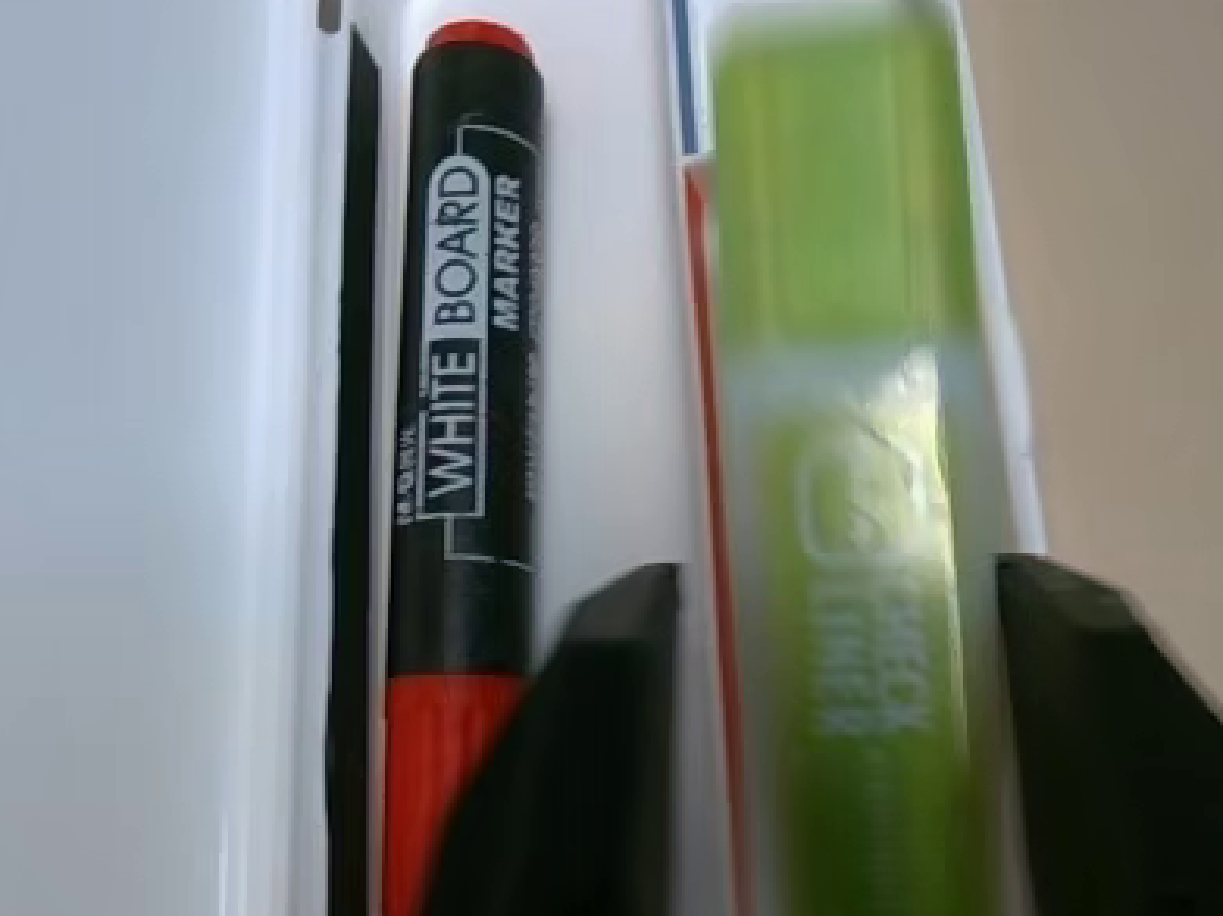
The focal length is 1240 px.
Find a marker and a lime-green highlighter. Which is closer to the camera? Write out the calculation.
Marker: at (470, 382), depth ≈ 15.6 cm
Lime-green highlighter: at (886, 786), depth ≈ 12.4 cm
Comparison: 12.4 < 15.6
Closer to the camera: lime-green highlighter
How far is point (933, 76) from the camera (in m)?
0.132
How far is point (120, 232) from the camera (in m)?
0.150
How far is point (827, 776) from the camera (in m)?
0.125
